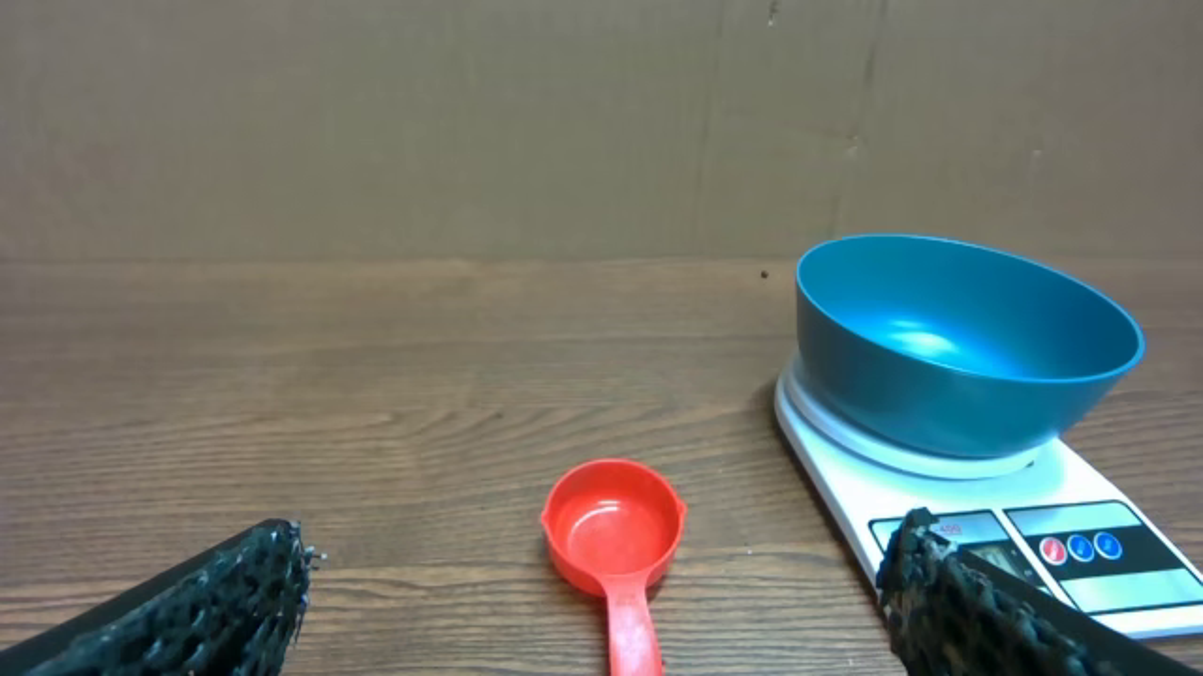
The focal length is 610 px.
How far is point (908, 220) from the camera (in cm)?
63.3
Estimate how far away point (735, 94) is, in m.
0.554
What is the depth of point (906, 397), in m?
0.288
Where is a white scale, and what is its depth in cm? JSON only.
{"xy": [1029, 507], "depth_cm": 30.6}
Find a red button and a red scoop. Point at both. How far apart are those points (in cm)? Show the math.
Red button: pixel (1055, 553), depth ≈ 28.6 cm
Red scoop: pixel (615, 507), depth ≈ 31.4 cm
Gap in the image plane ≈ 20.8 cm
Depth gap = 31.4 - 28.6 = 2.8 cm
Distance = √(gap in the image plane² + depth gap²) = √(20.8² + 2.8²) = 21.0 cm
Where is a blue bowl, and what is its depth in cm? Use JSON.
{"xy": [967, 348], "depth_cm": 39.2}
